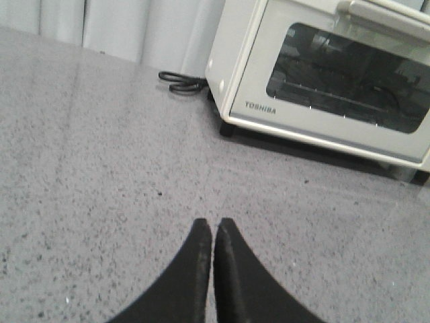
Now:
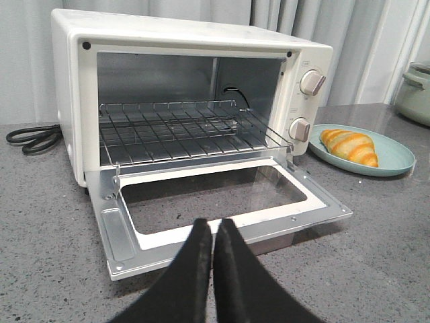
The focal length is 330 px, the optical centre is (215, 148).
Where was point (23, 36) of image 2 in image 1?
out of view
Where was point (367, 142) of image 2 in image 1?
out of view
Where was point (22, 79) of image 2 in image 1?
[183, 32]
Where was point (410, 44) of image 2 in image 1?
out of view
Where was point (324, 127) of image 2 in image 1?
out of view
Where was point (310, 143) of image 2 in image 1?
out of view
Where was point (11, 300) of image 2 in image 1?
[154, 182]
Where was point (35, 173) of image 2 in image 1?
[178, 106]
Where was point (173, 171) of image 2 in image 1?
[312, 137]
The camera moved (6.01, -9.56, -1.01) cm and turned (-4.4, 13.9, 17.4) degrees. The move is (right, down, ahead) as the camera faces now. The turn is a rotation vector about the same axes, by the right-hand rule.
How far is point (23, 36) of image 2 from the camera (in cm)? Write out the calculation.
Match in image 1: out of view, so can't triangulate
Depth by eye ≈ 55.6 cm
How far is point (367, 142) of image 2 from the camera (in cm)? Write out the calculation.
Match in image 1: out of view, so can't triangulate
Depth by eye ≈ 60.0 cm
